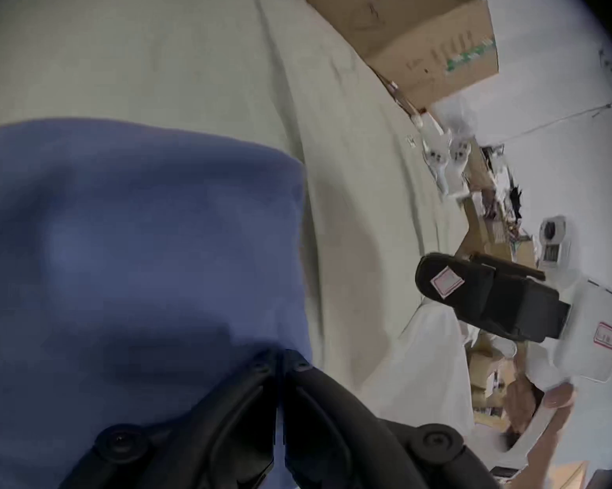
Q1. Guess how far the surface at <347, 119> is from the lens. Use a full sentence.
A1. The range from the camera to the surface at <347, 119> is 25.2 centimeters.

Q2. How far does the surface at <344, 342> sit from the surface at <393, 88>? Use a full sentence.
A2. The real-world distance between the surface at <393, 88> and the surface at <344, 342> is approximately 77.2 centimeters.

Q3. Where along the depth axis is the surface at <407, 140>, counting from the camera? Use a full sentence.
A3. The estimated depth of the surface at <407, 140> from the camera is 42.9 centimeters.

